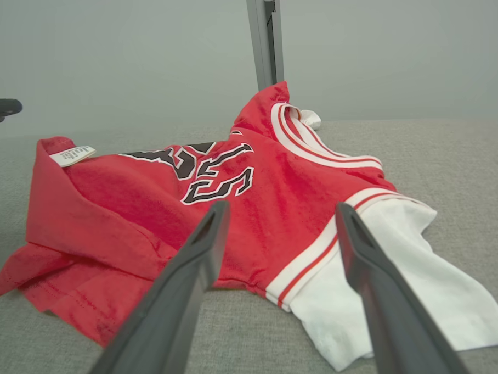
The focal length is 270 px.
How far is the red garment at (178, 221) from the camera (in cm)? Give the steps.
Physical span ≈ 30.0 cm
Edge pixels: (6, 262), (382, 173)
Apparent span = √((382 - 6)² + (262 - 173)²) = 386 px
Depth = focal length · physical span / apparent span = 270 · 30.0 / 386 = 21.0 cm
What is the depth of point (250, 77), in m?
0.628
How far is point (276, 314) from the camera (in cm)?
16.8
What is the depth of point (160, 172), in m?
0.229
